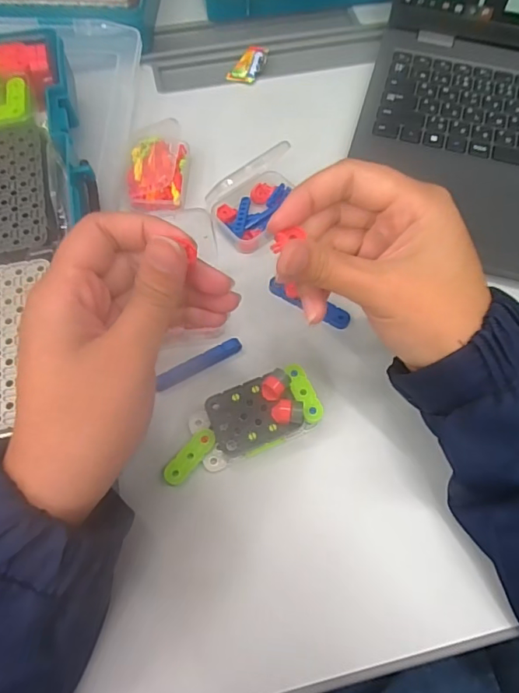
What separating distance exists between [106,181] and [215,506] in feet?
0.821

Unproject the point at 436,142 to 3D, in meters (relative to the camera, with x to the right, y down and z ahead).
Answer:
(0.140, -0.161, 0.377)

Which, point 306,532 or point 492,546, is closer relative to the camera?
point 492,546

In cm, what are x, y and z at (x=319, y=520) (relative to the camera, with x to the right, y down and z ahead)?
(3.5, 10.1, 27.5)

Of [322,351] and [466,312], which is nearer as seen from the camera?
[466,312]

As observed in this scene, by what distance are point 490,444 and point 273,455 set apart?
4.86 inches

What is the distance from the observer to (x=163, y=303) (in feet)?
0.642

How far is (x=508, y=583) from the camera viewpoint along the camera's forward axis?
0.241 m

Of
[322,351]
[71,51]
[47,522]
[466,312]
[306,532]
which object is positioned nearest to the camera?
[47,522]

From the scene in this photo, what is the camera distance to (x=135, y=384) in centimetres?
18.8

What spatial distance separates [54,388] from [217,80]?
360 mm

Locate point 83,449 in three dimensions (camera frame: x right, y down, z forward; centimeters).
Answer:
(-6.5, 3.8, 17.6)

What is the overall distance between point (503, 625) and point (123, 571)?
0.678ft

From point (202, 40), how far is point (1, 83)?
204 mm

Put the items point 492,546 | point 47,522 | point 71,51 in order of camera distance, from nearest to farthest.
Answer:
1. point 47,522
2. point 492,546
3. point 71,51

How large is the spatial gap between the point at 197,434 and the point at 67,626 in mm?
120

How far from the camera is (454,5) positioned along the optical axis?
40.8cm

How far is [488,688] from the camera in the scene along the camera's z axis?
1.195 ft

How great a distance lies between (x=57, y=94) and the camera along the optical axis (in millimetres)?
339

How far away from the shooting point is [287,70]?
0.433 m

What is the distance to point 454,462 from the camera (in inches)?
8.85

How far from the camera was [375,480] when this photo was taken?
28.3 centimetres
